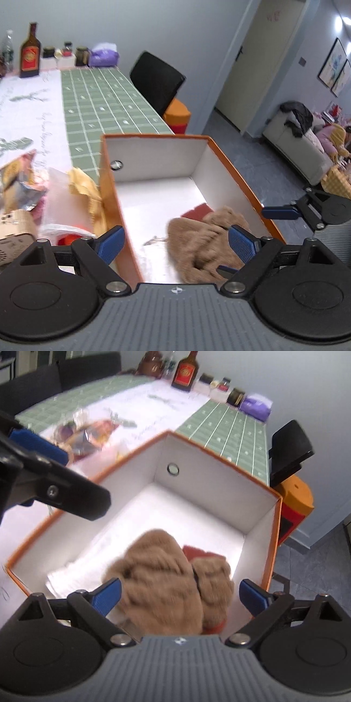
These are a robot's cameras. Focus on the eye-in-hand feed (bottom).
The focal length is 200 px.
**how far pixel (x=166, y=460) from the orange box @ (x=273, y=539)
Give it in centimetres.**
About 22.4 centimetres.

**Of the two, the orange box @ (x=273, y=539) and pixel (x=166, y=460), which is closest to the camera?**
The nearer one is the orange box @ (x=273, y=539).

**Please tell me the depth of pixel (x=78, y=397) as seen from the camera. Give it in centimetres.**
Roughly 55.5 centimetres from the viewpoint.

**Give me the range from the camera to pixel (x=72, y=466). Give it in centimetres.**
It's roughly 28.3 centimetres from the lens.

